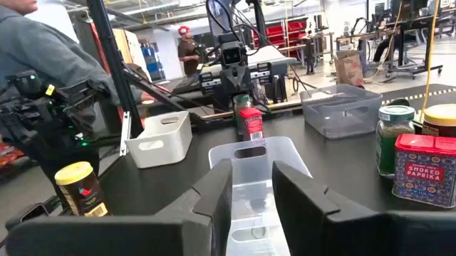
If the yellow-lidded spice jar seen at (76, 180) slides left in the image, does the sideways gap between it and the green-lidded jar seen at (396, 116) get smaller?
no
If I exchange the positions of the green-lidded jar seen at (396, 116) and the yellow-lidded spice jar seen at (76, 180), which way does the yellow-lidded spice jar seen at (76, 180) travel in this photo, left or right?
right
